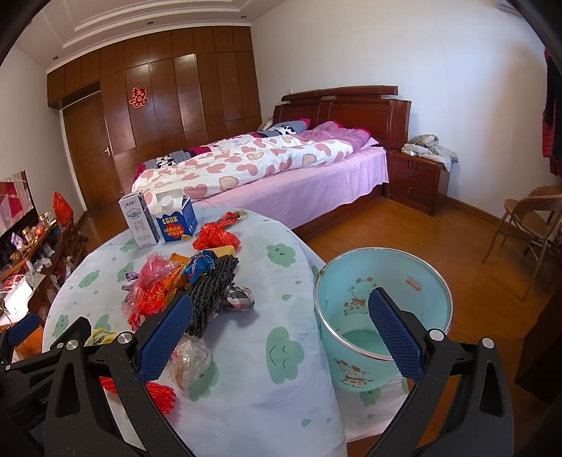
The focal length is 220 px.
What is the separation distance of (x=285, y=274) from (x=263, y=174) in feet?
3.244

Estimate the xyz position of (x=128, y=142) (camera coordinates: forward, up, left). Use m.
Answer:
(2.520, 1.330, 2.262)

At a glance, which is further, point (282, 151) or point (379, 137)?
point (379, 137)

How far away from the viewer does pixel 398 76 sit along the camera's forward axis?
1.465m

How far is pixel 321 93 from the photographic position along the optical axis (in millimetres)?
2223

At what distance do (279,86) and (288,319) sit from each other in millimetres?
3614

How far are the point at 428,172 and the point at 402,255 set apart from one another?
152.1cm

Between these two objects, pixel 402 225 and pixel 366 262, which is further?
pixel 402 225

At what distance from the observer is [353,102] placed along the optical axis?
1.893 metres

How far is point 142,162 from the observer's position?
2.773m

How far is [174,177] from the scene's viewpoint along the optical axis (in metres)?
1.127

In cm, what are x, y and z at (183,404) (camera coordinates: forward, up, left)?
(15.2, -17.7, 9.6)

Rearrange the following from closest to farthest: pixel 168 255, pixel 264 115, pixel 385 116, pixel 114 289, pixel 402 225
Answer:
pixel 114 289 → pixel 168 255 → pixel 402 225 → pixel 385 116 → pixel 264 115

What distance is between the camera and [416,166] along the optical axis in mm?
1469

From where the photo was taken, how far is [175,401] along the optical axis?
0.153 m

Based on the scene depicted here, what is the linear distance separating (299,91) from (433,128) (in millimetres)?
1956

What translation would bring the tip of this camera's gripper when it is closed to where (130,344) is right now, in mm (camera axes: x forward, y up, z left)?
(-71, -5, 55)

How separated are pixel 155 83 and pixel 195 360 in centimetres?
366.7

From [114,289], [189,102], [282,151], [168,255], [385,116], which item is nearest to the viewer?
[114,289]

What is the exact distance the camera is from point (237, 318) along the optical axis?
0.258 metres

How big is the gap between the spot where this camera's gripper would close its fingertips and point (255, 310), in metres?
0.156

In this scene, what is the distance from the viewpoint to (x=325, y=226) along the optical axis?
5.029ft

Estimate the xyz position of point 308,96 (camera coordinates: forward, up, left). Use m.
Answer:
(2.411, 1.744, -0.397)

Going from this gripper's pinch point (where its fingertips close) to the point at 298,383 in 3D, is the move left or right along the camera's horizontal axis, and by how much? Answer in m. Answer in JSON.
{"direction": "right", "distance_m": 0.020}

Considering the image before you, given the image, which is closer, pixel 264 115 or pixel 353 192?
pixel 353 192

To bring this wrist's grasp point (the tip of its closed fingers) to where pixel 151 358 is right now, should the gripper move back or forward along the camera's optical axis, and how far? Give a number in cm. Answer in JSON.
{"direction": "back", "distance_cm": 6.7}

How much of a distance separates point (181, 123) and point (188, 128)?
14.8 centimetres
